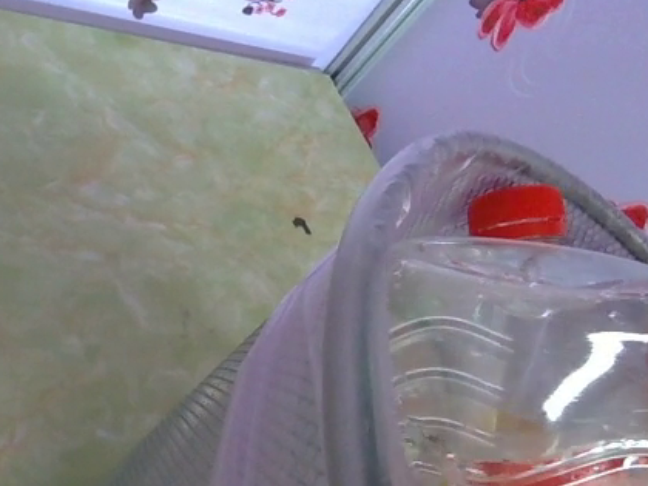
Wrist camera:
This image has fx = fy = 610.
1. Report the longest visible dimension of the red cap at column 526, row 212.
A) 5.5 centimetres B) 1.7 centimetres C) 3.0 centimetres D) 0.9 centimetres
C
